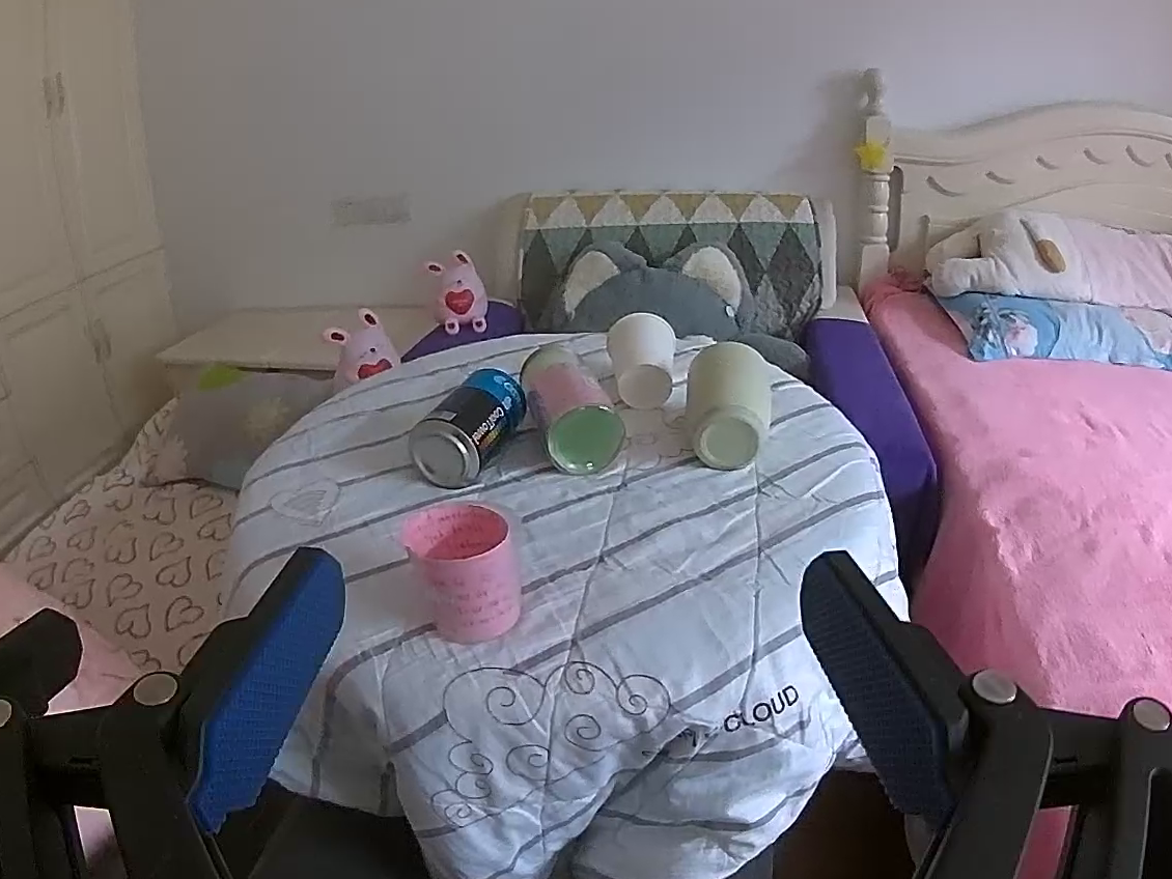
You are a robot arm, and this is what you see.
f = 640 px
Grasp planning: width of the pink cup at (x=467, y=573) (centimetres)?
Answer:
Something like 5.5 cm.
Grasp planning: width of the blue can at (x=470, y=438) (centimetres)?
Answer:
Something like 6.0 cm.
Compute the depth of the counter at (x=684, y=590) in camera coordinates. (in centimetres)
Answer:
Around 37.9 cm.
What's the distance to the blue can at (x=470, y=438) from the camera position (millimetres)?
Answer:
492 mm, roughly.
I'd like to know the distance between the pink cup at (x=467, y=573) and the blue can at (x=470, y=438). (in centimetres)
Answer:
Somewhere around 17.1 cm.
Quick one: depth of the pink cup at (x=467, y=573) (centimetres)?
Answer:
It's roughly 33.4 cm from the lens.
